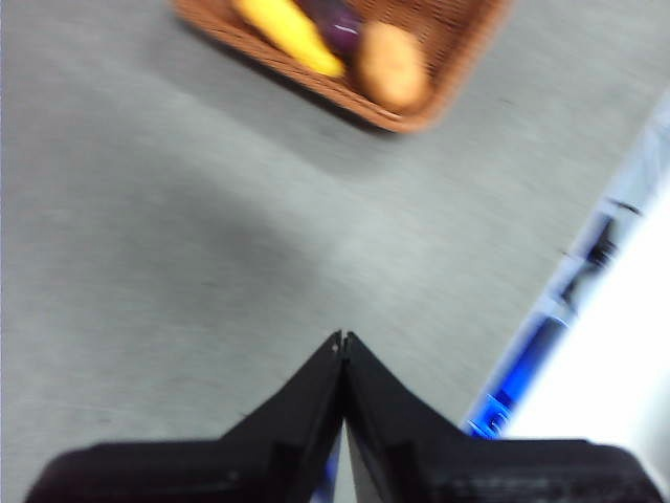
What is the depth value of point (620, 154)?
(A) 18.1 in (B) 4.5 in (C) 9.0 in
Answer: A
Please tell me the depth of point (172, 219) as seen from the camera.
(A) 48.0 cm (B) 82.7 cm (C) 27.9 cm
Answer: A
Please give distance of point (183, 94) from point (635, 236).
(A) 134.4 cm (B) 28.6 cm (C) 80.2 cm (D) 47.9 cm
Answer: D
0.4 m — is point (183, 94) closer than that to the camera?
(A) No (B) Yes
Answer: A
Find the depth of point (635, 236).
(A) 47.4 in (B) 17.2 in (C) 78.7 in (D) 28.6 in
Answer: B
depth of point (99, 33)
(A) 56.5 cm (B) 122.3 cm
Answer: A
